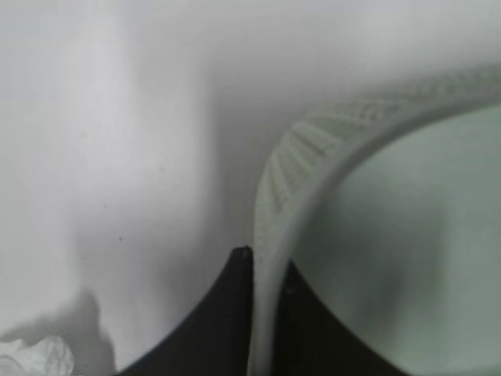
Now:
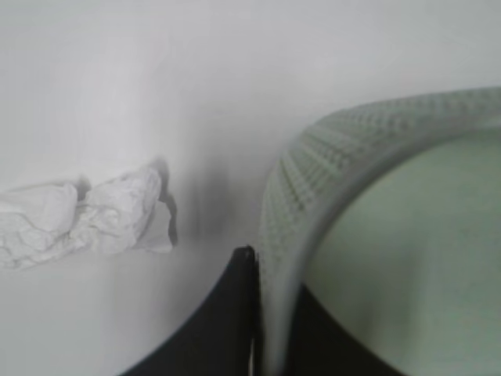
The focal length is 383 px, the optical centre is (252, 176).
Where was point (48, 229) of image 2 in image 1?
out of view
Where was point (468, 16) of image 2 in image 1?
out of view
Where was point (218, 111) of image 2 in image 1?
[160, 225]
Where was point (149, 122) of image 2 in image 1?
[62, 248]
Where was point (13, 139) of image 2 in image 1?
out of view
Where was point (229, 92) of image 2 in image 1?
[173, 198]
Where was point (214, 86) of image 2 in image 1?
[151, 192]
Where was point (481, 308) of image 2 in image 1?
out of view
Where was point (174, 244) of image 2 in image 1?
out of view
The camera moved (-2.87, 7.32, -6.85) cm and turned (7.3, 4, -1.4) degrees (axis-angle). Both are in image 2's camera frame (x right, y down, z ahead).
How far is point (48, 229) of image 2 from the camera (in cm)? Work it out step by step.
In image 1: out of view, so can't triangulate
Depth by eye ≈ 18.6 cm
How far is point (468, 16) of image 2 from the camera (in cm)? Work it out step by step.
In image 1: out of view, so can't triangulate
Depth by eye ≈ 23.3 cm
